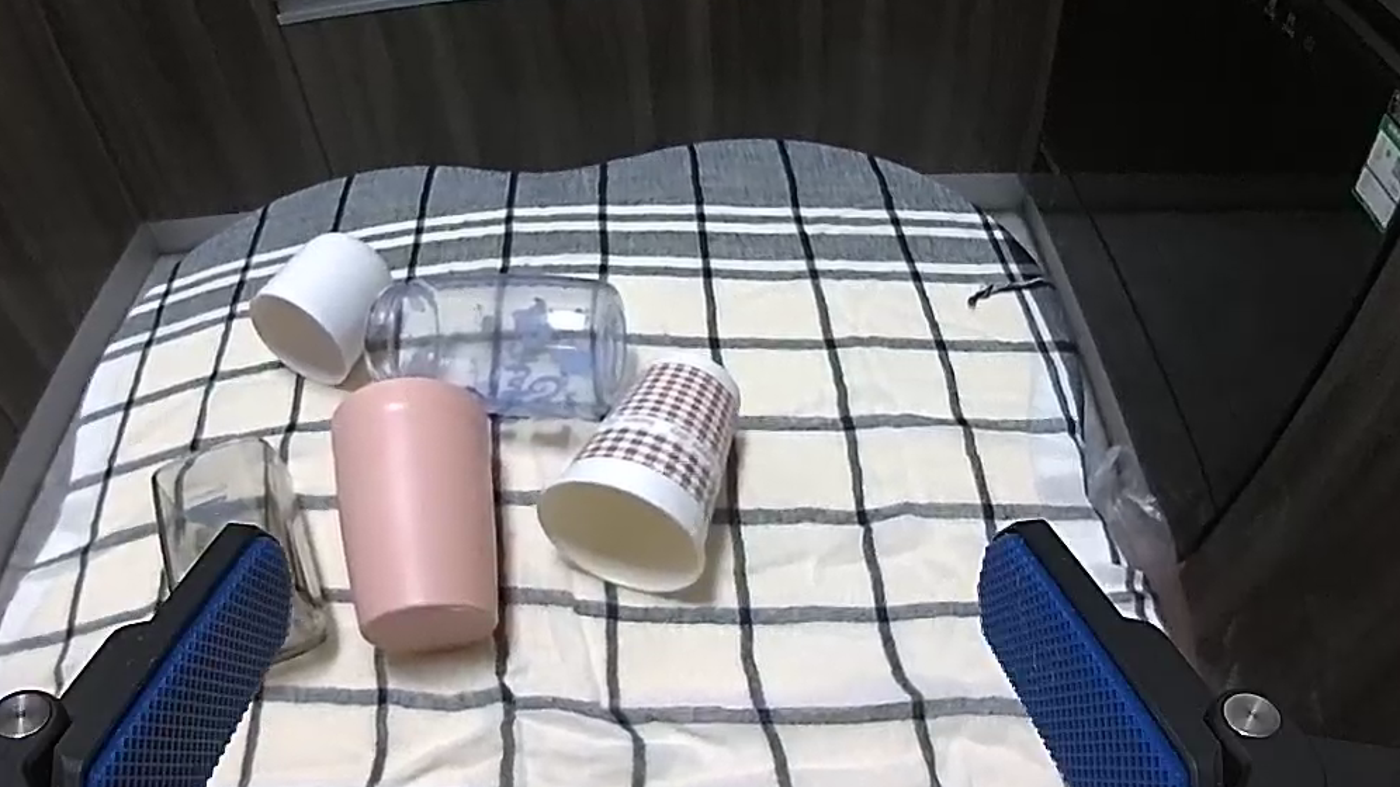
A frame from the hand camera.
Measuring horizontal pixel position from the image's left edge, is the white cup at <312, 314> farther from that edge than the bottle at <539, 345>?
No

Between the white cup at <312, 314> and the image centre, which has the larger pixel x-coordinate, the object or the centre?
The centre

